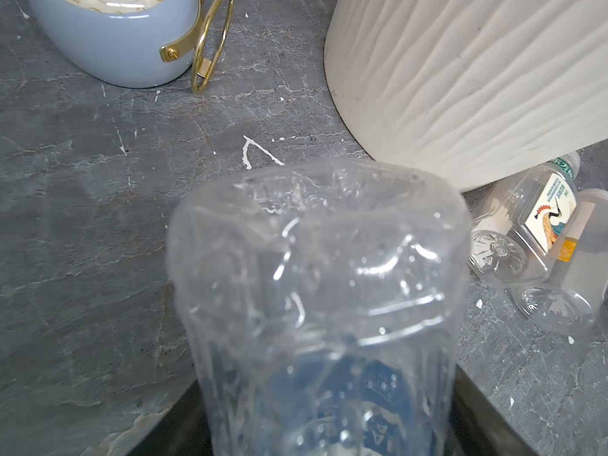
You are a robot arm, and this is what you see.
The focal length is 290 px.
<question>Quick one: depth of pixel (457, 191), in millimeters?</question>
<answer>Its depth is about 249 millimeters.</answer>
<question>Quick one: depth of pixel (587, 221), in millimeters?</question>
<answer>Its depth is about 234 millimeters.</answer>
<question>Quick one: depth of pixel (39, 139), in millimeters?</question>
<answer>Its depth is about 184 millimeters.</answer>
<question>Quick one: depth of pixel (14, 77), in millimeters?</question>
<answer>Its depth is about 187 millimeters.</answer>
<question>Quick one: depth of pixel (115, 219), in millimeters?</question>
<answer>Its depth is about 185 millimeters.</answer>
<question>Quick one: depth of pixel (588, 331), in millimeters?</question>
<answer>Its depth is about 270 millimeters.</answer>
